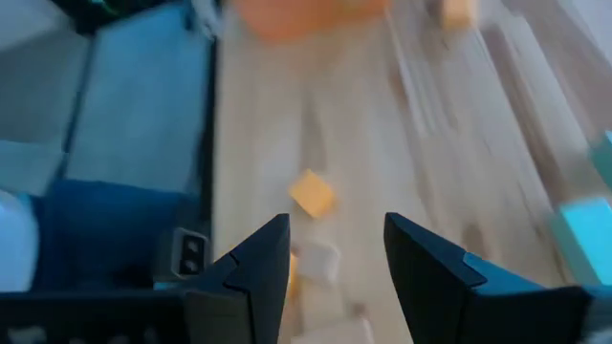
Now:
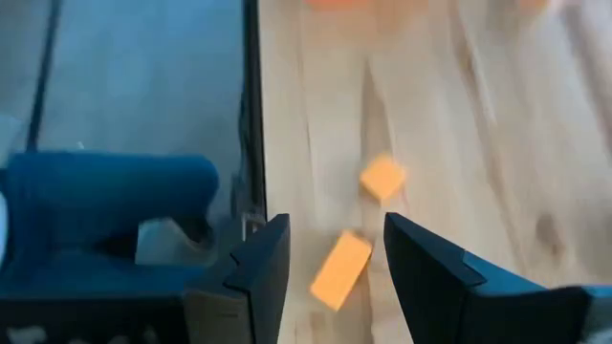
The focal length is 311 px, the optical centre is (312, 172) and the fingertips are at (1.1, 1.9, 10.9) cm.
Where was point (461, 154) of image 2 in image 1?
[391, 169]
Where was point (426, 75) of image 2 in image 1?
[361, 97]
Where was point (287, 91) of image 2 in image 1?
[239, 121]
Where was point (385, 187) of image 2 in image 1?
[314, 203]
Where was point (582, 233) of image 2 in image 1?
[506, 239]
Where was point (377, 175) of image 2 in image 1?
[304, 191]
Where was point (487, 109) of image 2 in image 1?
[416, 124]
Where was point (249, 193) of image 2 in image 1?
[197, 212]
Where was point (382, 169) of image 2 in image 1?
[309, 185]
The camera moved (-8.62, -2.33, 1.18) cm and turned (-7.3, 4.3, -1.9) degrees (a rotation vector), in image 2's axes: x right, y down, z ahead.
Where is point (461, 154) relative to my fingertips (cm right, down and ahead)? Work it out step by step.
Same point in image 1: (391, 169)
Lens distortion: small
Corrected for the turn = (391, 169) rotated by (7.3, -4.3, 1.9) degrees = (368, 132)
Disparity in x = 368 - 461 = -93 px
Pixels from centre = 368 - 312 = 56 px
Depth = (focal length * move right - pixels from centre * move ahead) / disparity = (311 * (-8.62) - 56 * 1.18) / (-93) = (-2680.82 - 66.08) / (-93) = -2746.9 / (-93) = 29.5 cm
Right of the camera = (x - centre x) * depth / focal length = (461 - 312) * 29.5 / 311 = 14.1 cm
Down from the camera = (y - centre y) * depth / focal length = (154 - 172) * 29.5 / 311 = -1.7 cm
From the fingertips = (right, down, depth) - fingertips = (14.1, -1.7, 29.5) - (1.1, 1.9, 10.9) = (13.0, -3.6, 18.6) cm
Is that point where the fingertips would close? no
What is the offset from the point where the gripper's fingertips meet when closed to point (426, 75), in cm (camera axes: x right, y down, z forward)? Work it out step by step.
Same point in image 1: (361, 97)
Lens distortion: small
Corrected for the turn = (361, 97) rotated by (7.3, -4.3, 1.9) degrees = (342, 56)
Disparity in x = 342 - 426 = -84 px
Pixels from centre = 342 - 312 = 30 px
Depth = (focal length * move right - pixels from centre * move ahead) / disparity = (311 * (-8.62) - 30 * 1.18) / (-84) = (-2680.82 - 35.4) / (-84) = -2716.22 / (-84) = 32.3 cm
Right of the camera ~ 12.0 cm
Down from the camera ~ -10.2 cm
From the fingertips = (right, down, depth) - fingertips = (12.0, -10.2, 32.3) - (1.1, 1.9, 10.9) = (10.9, -12.1, 21.4) cm
Is that point where the fingertips would close? no
